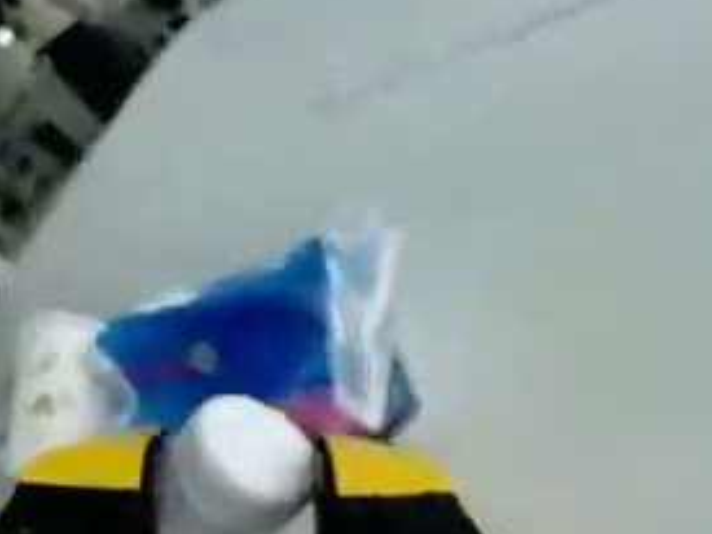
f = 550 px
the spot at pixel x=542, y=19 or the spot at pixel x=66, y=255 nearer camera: The spot at pixel x=542, y=19.
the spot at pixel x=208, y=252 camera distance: 0.354 m.
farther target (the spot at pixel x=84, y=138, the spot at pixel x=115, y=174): The spot at pixel x=84, y=138.
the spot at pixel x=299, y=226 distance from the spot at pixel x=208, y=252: 0.075 m.
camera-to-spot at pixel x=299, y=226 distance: 0.317 m.
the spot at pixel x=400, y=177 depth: 0.294 m.
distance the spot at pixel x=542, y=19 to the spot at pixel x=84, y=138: 4.545 m.
